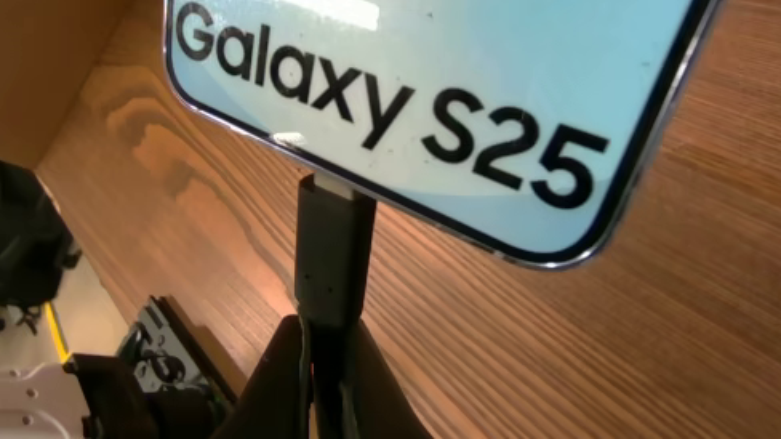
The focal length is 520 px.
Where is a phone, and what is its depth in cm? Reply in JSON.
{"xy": [437, 16], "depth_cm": 5.9}
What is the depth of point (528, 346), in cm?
34.1
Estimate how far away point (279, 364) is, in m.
0.07
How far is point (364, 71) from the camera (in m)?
0.07
